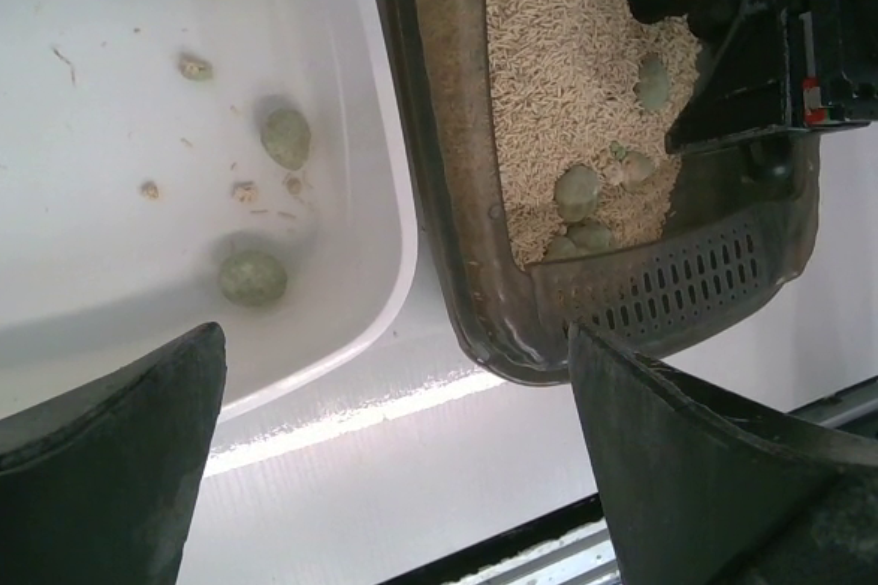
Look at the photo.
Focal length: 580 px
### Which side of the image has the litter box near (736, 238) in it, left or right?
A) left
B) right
B)

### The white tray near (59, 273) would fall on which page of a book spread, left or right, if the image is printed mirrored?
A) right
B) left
A)

